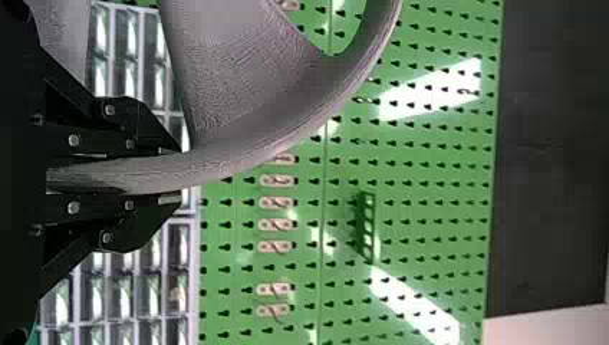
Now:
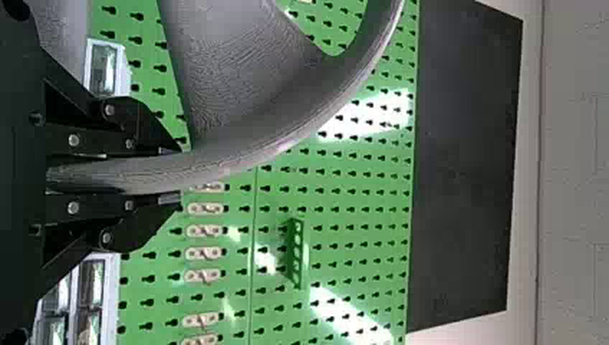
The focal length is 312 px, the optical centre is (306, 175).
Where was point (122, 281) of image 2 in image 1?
[202, 247]
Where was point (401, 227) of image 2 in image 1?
[480, 204]
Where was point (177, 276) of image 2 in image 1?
[250, 246]
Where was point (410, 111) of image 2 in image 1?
[491, 75]
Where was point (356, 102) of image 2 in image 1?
[430, 68]
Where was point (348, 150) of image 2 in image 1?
[421, 120]
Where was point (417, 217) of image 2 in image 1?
[498, 194]
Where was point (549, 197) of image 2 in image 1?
out of view
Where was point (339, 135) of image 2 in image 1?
[411, 105]
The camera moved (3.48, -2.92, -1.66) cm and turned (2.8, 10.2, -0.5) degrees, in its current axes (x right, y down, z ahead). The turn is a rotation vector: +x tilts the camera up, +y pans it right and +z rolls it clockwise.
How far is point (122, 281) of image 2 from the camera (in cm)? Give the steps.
Same point in image 1: (202, 247)
Lens distortion: small
Without the rotation = (202, 247) rotated by (-2.8, -10.2, 0.5) degrees = (133, 269)
Shift in y = 269 - 281 = -12 px
Pixels from centre = 269 - 175 = 94 px
Depth = (focal length · move down - pixels from centre · move ahead) / shift = (312 · (-2.92) - 94 · (-1.66)) / (-12) = (-911.04 - (-156.04)) / (-12) = -755 / (-12) = 62.9 cm
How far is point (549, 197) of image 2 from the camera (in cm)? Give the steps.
Same point in image 1: out of view, so can't triangulate
Depth ≈ 130.2 cm
